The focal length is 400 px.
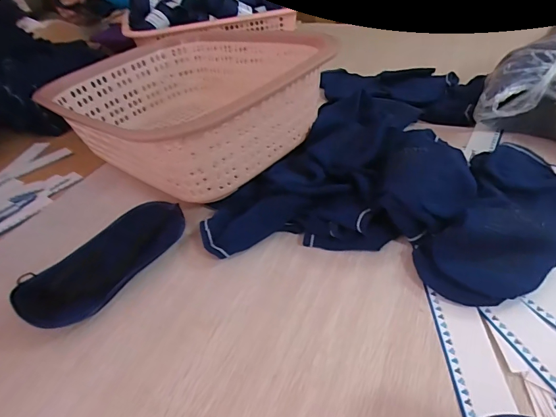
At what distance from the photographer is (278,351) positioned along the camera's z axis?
0.313 meters

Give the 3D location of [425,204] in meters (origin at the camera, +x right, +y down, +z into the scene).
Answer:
(0.132, -0.004, 0.356)

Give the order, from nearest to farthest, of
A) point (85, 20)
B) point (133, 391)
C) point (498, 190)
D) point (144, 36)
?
point (133, 391) < point (498, 190) < point (144, 36) < point (85, 20)

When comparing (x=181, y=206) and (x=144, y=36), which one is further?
(x=144, y=36)

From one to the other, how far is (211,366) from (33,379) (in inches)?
6.08

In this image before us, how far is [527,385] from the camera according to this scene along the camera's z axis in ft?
0.878

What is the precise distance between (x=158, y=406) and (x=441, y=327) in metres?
0.223

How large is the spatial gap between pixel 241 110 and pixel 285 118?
0.251 feet

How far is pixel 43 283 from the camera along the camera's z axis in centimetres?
39.2

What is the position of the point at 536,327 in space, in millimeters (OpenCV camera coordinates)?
(193, 88, 297)

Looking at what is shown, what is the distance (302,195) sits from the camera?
1.332 ft

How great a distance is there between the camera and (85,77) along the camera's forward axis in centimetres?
62.2

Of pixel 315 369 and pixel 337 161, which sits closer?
pixel 315 369

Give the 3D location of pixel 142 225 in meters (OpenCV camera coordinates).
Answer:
(-0.154, 0.019, 0.453)

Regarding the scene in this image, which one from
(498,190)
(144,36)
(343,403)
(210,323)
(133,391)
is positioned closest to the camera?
(343,403)

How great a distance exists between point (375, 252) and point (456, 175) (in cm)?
10.2

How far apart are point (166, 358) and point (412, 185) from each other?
259 mm

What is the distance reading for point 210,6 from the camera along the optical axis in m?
0.891

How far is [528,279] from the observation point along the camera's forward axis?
0.317 m

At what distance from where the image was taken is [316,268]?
1.241 ft

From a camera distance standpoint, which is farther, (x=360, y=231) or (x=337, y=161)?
(x=337, y=161)

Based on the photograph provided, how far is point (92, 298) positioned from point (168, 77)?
45.6 cm

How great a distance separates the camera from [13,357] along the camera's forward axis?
1.179 ft
